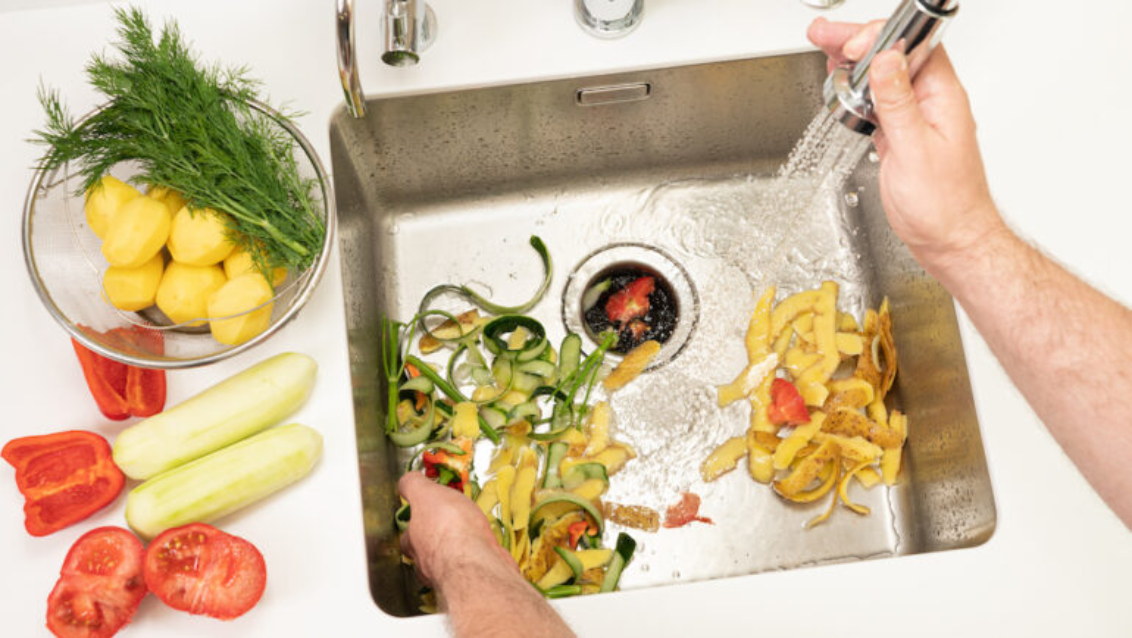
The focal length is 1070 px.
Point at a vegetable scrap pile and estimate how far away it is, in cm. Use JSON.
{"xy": [518, 431], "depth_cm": 87.0}
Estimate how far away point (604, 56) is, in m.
0.81
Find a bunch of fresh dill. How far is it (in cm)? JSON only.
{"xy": [191, 140], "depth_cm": 71.6}
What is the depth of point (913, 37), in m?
0.60
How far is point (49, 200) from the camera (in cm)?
72.0
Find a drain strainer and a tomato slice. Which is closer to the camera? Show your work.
Drain strainer: pixel (632, 299), depth ≈ 92.5 cm
Tomato slice: pixel (205, 571), depth ≈ 67.4 cm
Depths: 67.4 < 92.5
Answer: tomato slice
